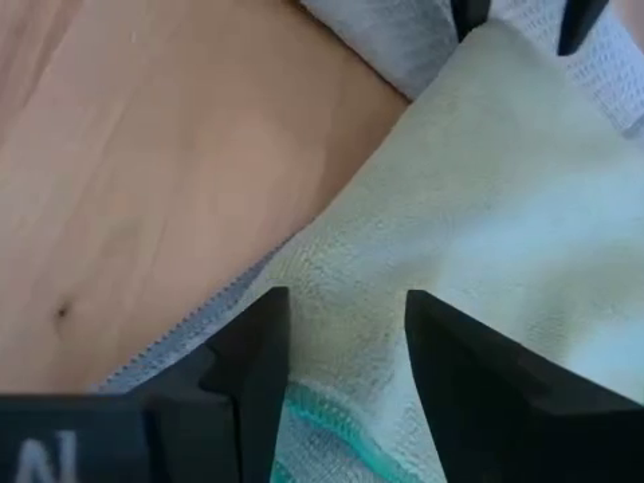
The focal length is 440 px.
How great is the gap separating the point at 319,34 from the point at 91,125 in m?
0.100

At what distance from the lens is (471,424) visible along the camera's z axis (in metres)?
0.075

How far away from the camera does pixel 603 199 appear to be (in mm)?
189

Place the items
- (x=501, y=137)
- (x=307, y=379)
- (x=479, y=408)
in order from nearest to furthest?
(x=479, y=408) < (x=307, y=379) < (x=501, y=137)

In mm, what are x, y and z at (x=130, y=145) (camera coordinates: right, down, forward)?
(-57, -29, 130)

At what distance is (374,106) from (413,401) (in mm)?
117

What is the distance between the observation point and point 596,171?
0.618 ft

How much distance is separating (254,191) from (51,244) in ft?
0.201

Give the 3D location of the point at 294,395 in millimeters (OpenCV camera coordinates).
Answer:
(-7, 38, 109)

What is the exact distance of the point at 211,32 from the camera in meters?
0.155

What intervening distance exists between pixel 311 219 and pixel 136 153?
0.197 ft

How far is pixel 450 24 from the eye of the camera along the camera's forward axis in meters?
0.203

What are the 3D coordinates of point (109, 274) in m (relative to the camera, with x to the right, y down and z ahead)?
(-0.058, 0.009, 0.117)

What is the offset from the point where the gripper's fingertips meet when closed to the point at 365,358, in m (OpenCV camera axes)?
(0.004, 0.013, 0.008)

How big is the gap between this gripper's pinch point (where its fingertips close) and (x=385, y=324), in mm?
19

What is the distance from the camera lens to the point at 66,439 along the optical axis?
0.034 m

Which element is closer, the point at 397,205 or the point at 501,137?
the point at 397,205

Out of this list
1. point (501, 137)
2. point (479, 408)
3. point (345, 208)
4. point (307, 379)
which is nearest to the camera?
point (479, 408)

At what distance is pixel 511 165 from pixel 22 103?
16.1 centimetres

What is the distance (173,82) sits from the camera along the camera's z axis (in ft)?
0.467

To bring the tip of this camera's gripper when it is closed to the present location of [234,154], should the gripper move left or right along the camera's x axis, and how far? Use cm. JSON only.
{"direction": "left", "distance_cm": 3.6}

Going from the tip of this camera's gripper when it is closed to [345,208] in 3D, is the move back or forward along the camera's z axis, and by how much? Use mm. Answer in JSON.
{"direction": "forward", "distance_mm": 24}

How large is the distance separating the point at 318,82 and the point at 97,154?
88 mm

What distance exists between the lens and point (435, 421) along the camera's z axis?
9.0 cm

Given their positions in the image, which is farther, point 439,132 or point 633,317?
point 633,317

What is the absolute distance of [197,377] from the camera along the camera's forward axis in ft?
0.210

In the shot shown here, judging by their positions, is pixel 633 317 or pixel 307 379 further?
pixel 633 317
